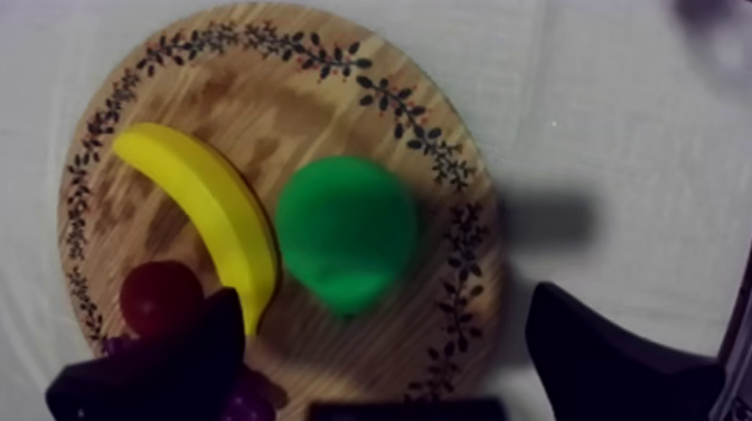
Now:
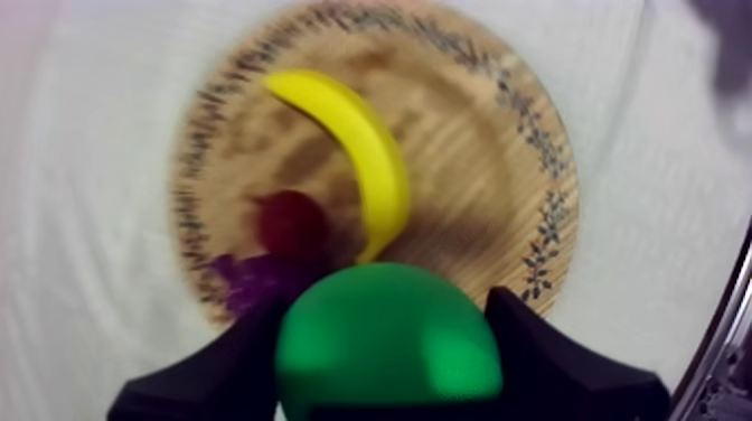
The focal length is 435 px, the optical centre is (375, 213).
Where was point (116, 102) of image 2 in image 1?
[13, 188]
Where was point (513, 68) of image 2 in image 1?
[375, 56]
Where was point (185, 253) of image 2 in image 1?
[91, 336]
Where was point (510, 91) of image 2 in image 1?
[376, 86]
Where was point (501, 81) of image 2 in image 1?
[363, 76]
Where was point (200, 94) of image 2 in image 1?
[69, 169]
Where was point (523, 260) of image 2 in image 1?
[436, 305]
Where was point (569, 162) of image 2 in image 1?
[475, 164]
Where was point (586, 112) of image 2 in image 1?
[494, 89]
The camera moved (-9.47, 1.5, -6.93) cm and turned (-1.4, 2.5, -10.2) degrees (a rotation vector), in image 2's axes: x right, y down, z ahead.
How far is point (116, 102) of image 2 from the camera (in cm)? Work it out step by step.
Match in image 1: (13, 188)
Lens distortion: too large to triangulate
Depth ≈ 35.5 cm
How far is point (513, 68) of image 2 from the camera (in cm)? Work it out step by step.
Match in image 1: (375, 56)
Lens distortion: too large to triangulate
Depth ≈ 29.3 cm
